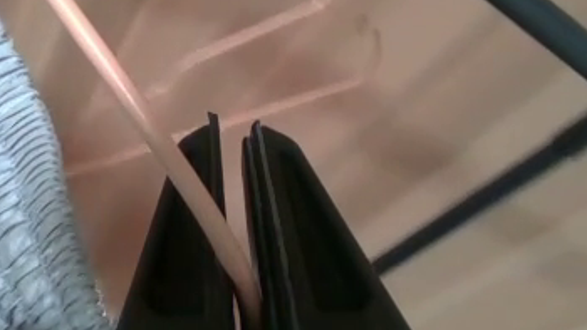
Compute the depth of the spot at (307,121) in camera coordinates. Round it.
79cm, roughly.
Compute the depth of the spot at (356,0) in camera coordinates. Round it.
65cm, roughly.
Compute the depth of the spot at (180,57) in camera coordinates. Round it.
73cm, roughly.
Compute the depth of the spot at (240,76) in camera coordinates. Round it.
75cm, roughly.
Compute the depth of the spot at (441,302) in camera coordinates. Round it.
93cm, roughly.
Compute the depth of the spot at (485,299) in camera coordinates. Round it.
89cm, roughly.
